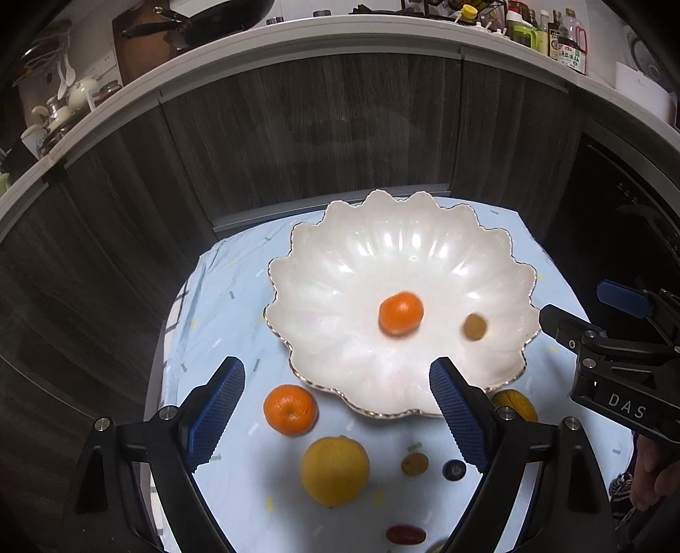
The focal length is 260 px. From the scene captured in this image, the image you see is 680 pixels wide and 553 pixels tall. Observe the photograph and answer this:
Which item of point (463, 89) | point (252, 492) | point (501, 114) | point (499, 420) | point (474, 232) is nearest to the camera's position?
point (499, 420)

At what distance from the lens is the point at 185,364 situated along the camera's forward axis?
0.27 metres

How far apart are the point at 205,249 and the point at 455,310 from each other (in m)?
0.60

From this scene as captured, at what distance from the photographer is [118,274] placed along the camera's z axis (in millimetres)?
599

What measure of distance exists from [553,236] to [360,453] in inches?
34.52

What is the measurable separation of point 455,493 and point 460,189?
62.9 centimetres

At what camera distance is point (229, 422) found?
0.23 meters

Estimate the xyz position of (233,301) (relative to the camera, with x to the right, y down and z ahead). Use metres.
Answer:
(-0.136, 0.015, 0.324)

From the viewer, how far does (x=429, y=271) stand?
32.2 centimetres

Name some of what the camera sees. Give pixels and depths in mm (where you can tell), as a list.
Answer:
- dark blueberry (454, 470): 171 mm
- scalloped bowl (361, 272): 331 mm
- small brown fruit (415, 464): 177 mm
- pale blue cloth (221, 306): 320 mm
- large yellow citrus (335, 471): 156 mm
- red oblong fruit (406, 534)

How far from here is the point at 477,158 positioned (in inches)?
19.74

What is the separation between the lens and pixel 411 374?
24.1 cm

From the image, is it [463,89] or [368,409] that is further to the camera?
[463,89]

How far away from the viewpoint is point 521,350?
187 millimetres

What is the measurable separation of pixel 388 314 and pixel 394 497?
18.0 cm

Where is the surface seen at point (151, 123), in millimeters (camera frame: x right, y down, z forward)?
(-368, -330, 342)

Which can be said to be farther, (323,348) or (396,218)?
(396,218)

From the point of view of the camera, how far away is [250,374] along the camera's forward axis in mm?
259
